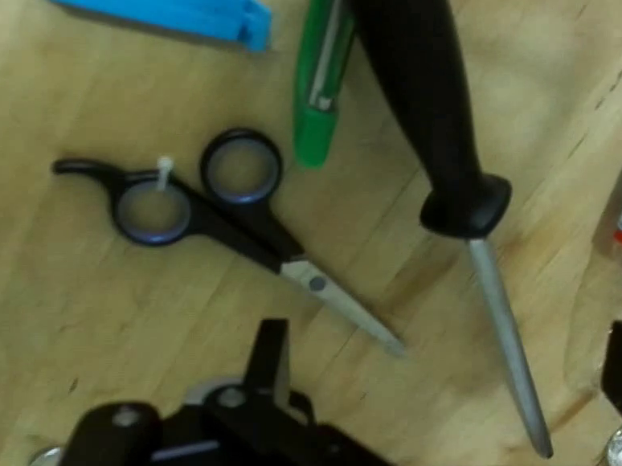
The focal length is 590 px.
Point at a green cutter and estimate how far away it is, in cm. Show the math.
Location: (319, 98)
Edge pixels: (294, 71), (341, 79)
Apparent span = sqrt((341 - 294)^2 + (79 - 71)^2) = 48 px
Actual span: about 1.6 cm
Distance from the camera = focal length * actual span / apparent span = 590 * 1.6 / 48 = 19.7 cm
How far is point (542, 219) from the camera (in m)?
0.27
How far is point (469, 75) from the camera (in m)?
0.21
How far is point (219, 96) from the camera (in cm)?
19.2
